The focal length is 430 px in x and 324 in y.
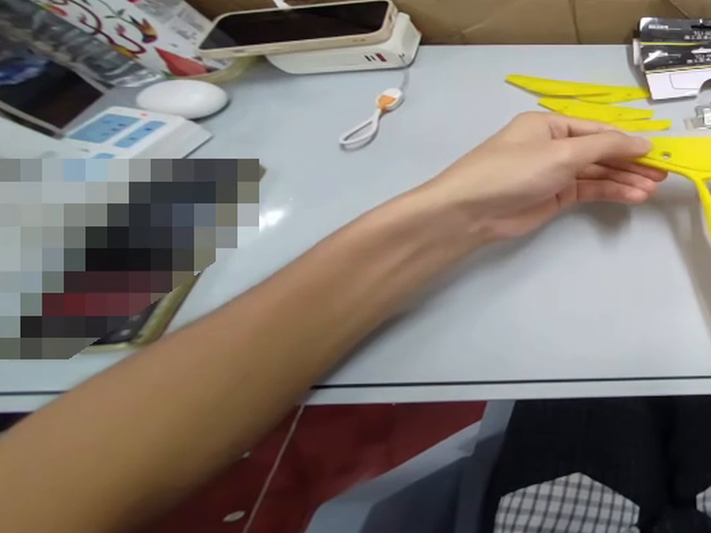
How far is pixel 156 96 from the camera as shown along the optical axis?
48.9cm

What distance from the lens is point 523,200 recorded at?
0.727 ft

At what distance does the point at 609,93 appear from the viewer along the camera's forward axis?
0.308 meters

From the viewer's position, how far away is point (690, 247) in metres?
0.230

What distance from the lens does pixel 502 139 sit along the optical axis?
23.1cm

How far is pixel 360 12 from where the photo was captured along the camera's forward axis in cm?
45.3

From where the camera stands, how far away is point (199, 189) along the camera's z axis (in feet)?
1.299

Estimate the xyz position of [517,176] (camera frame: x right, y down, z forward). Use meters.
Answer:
(0.060, -0.052, 0.212)

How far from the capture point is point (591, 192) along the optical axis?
244 millimetres

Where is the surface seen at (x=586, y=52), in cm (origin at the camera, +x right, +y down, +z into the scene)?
(16.0, -24.7, 33.9)

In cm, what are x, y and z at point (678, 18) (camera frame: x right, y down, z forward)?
(22.8, -28.3, 28.0)

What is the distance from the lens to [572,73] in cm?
33.4
